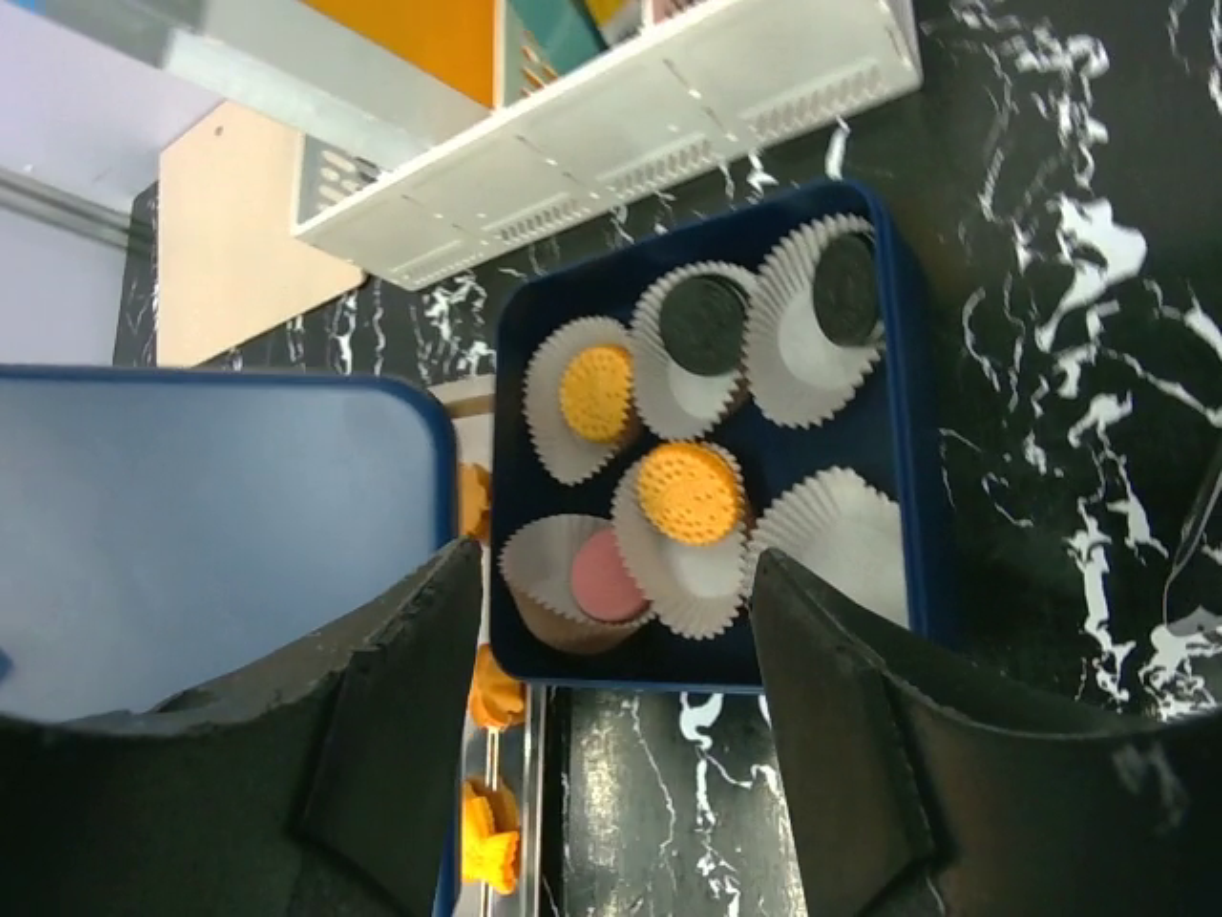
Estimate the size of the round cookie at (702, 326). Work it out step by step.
Real size: about 4.3 cm
Opposite edges: (702, 276), (702, 375)
Apparent size = 375 - 276 = 99 px
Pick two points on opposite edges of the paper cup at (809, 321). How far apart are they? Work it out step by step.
Real size: about 8.2 cm
Opposite edges: (803, 226), (816, 424)
Apparent size = sqrt((816 - 803)^2 + (424 - 226)^2) = 198 px
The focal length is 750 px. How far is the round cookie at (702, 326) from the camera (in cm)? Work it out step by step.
Distance = focal length * real size / apparent size = 750 * 4.3 / 99 = 32.6 cm
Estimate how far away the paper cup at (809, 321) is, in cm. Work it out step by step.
Distance = focal length * real size / apparent size = 750 * 8.2 / 198 = 31.1 cm
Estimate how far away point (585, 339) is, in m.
0.368
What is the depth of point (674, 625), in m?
0.306
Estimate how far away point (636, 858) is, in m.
0.334
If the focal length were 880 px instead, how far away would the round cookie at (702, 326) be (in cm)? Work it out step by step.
Distance = focal length * real size / apparent size = 880 * 4.3 / 99 = 38.2 cm
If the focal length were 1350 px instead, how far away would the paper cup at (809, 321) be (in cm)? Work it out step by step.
Distance = focal length * real size / apparent size = 1350 * 8.2 / 198 = 55.9 cm
